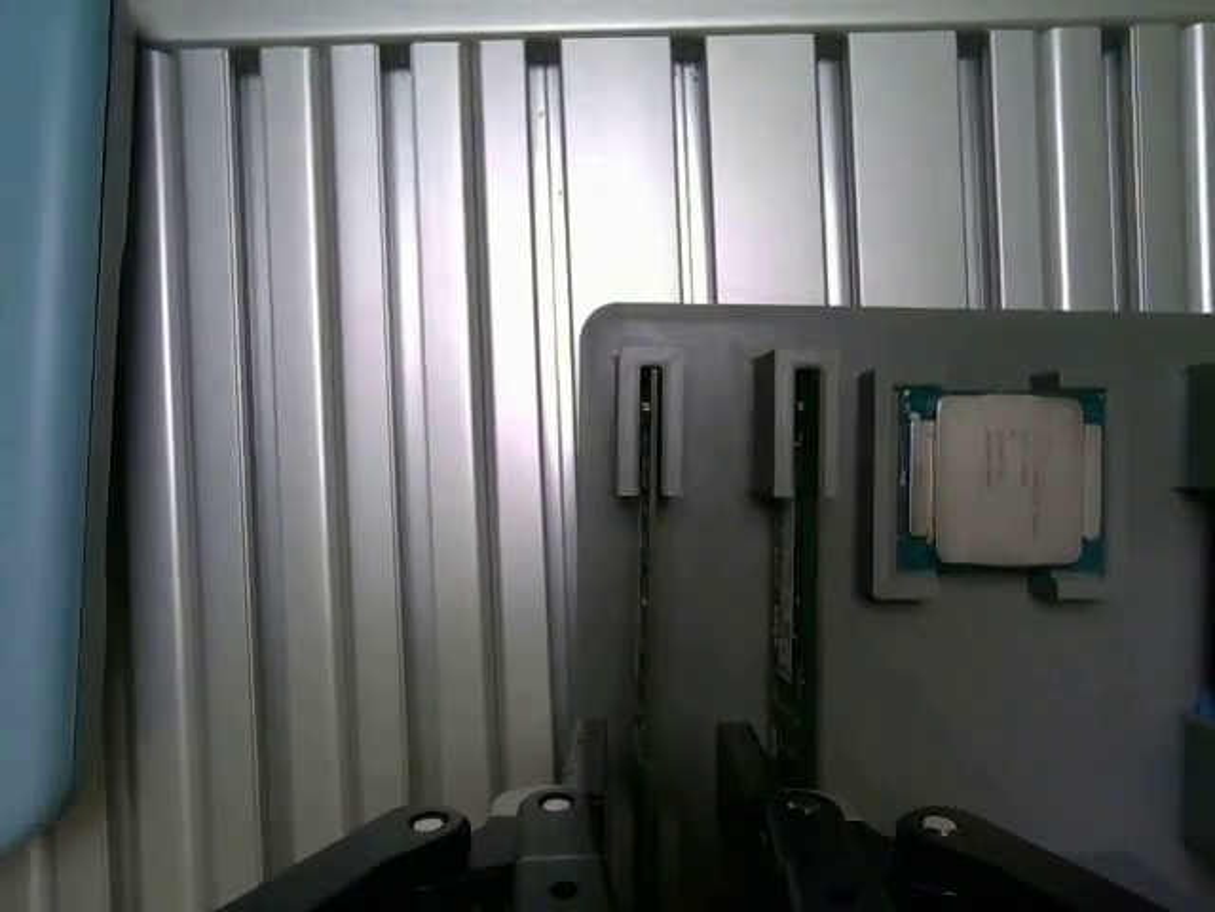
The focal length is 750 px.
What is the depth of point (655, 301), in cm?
20.4
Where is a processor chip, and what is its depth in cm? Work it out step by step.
Location: (1007, 451)
Edges: (1008, 394), (1008, 565)
Apparent size = 565 - 394 = 171 px
Real size ≈ 4.2 cm
Distance from the camera = focal length × real size / apparent size = 750 × 4.2 / 171 = 18.4 cm
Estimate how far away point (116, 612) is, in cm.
20.2
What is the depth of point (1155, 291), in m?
0.206
